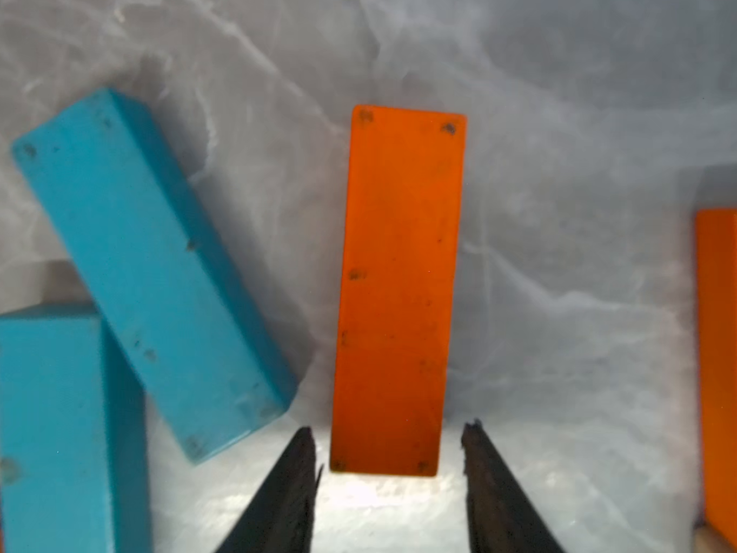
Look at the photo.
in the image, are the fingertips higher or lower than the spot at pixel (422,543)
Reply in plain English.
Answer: In the image, the fingertips appear higher than the spot at pixel (422,543).
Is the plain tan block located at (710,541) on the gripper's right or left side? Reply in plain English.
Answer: Right, I think.
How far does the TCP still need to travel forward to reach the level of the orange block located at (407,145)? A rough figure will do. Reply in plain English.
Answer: 1 inch in the pointing direction.
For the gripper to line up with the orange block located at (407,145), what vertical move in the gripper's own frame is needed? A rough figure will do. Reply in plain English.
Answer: 3 inches up relative to the gripper axis.
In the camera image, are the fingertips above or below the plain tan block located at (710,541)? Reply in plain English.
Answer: In the camera image, the fingertips are above the plain tan block located at (710,541).
